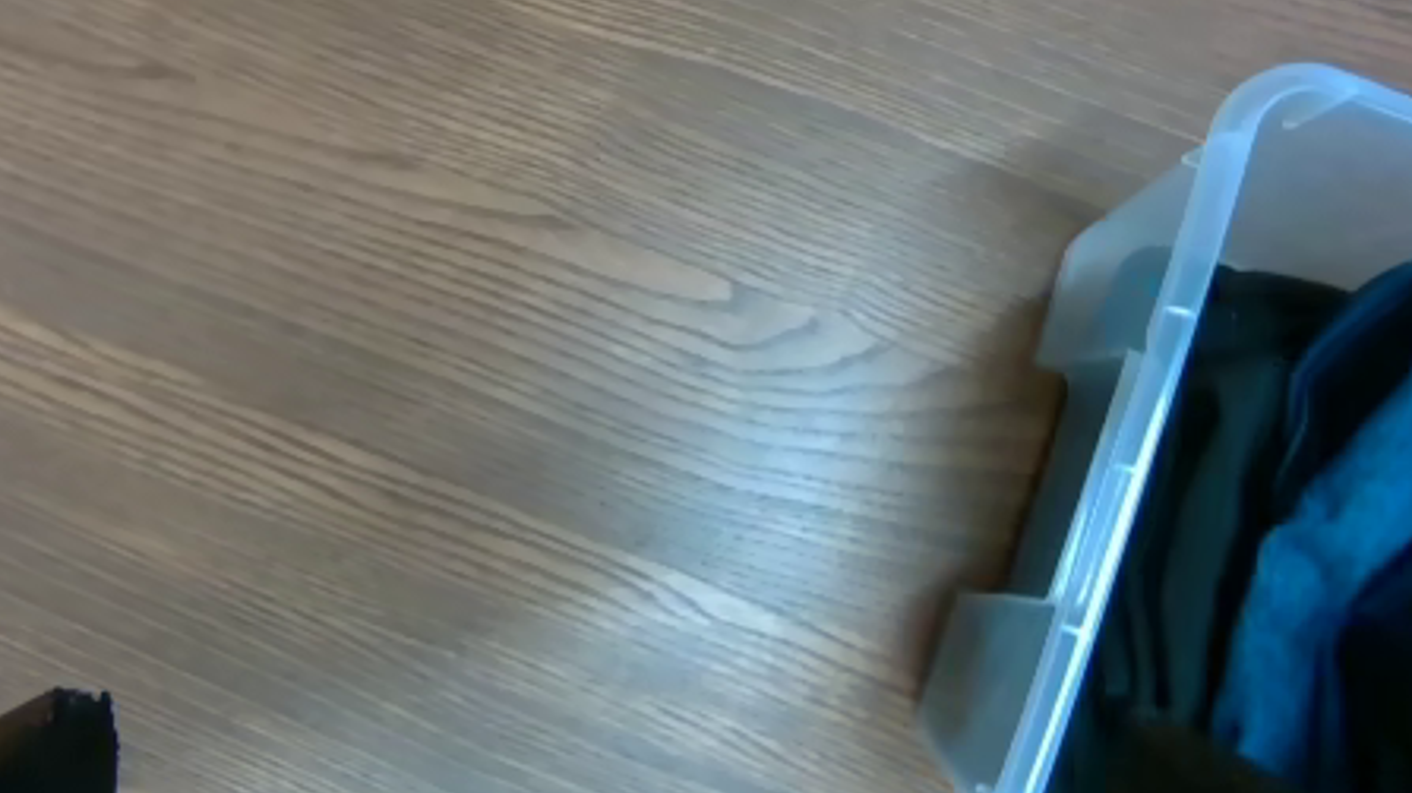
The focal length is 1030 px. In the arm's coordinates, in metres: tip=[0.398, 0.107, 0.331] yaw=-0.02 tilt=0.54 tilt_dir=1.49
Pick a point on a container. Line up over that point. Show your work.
Container: pixel (1340, 181)
Spot straight below the gripper: (572, 535)
Offset right in the picture ≈ 0.261 m
Offset up in the picture ≈ 0.129 m
Picture right, in the arm's axes = (cos(yaw), sin(yaw)) = (cos(-0.02), sin(-0.02)) = (1.000, -0.020)
Picture up, in the arm's axes = (-sin(yaw), cos(yaw)) = (0.020, 1.000)
Move = offset right × picture right + offset up × picture up = 0.261 × (1.000, -0.020) + 0.129 × (0.020, 1.000) = (0.264, 0.124) m
Target = tip + move = (0.398, 0.107) + (0.264, 0.124) = (0.662, 0.231) m
Distance to move = √(0.264² + 0.124²) = 0.292 m
Lined up before the move (within 0.02 m)? 0.292 ≥ 0.02, so no
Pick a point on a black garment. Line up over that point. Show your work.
Black garment: pixel (1208, 500)
Spot straight below the gripper: (572, 535)
Offset right in the picture ≈ 0.200 m
Offset up in the picture ≈ 0.020 m
Picture right, in the arm's axes = (cos(yaw), sin(yaw)) = (cos(-0.02), sin(-0.02)) = (1.000, -0.020)
Picture up, in the arm's axes = (-sin(yaw), cos(yaw)) = (0.020, 1.000)
Move = offset right × picture right + offset up × picture up = 0.200 × (1.000, -0.020) + 0.020 × (0.020, 1.000) = (0.200, 0.016) m
Target = tip + move = (0.398, 0.107) + (0.200, 0.016) = (0.598, 0.123) m
Distance to move = √(0.200² + 0.016²) = 0.201 m
Lined up before the move (within 0.02 m)? 0.201 ≥ 0.02, so no
